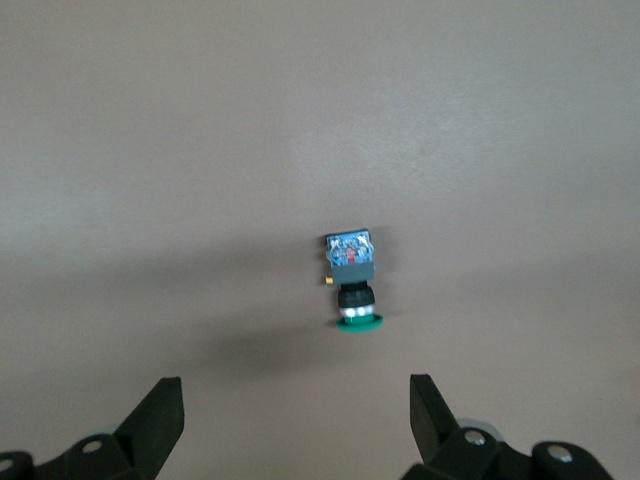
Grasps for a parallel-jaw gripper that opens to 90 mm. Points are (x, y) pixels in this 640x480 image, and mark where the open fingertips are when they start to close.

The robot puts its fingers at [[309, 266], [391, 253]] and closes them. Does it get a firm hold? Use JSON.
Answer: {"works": true}

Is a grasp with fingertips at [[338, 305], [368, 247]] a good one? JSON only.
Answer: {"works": false, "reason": "too_narrow"}

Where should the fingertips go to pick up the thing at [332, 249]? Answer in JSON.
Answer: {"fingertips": [[320, 282], [385, 272]]}

